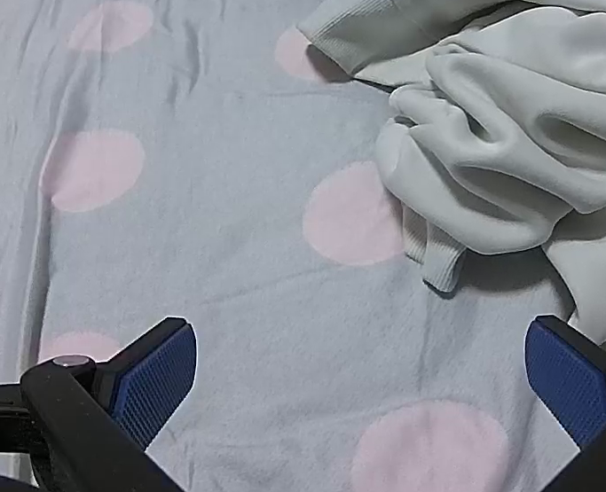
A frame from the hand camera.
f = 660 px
Query: Find the polka-dot bed sheet. Give the pixel, then the depth in meters. If it isn't there, say 'n/a'.
Result: column 148, row 5, 0.500 metres
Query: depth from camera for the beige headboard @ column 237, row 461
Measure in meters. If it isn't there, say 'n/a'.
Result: n/a
